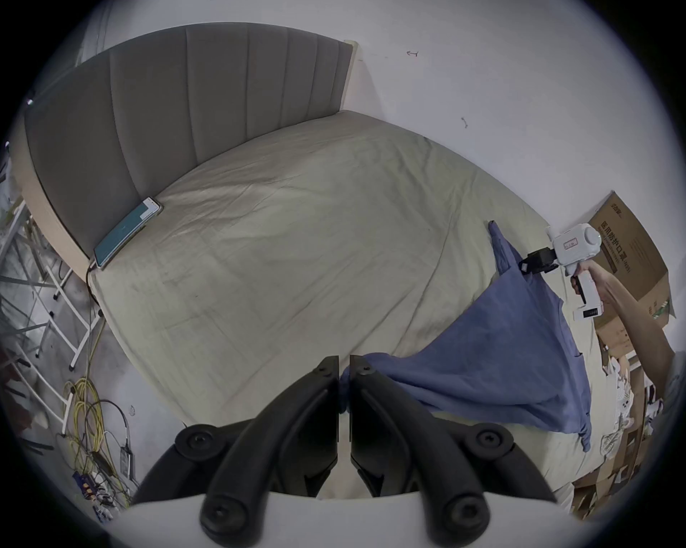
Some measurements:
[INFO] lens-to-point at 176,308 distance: 19.2 cm
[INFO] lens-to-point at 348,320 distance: 23.3 cm
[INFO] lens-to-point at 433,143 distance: 74.5 cm
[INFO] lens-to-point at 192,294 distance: 20.6 cm
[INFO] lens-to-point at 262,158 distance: 39.5 cm
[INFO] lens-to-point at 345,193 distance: 36.8 cm
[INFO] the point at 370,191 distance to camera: 38.8 cm
